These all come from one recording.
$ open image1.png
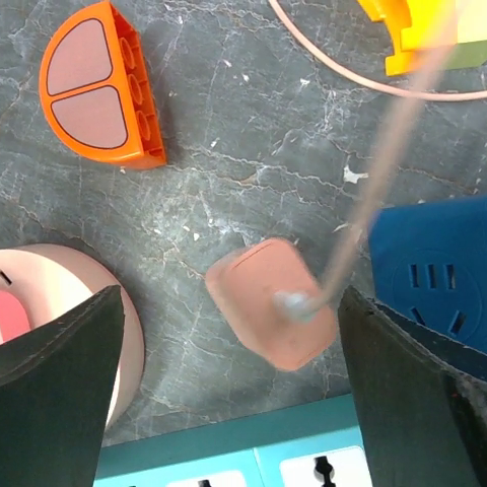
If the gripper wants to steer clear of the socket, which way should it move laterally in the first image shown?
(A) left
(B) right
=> B
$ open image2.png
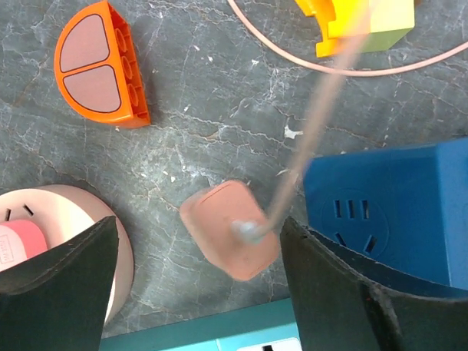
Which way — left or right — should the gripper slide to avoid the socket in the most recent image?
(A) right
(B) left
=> A
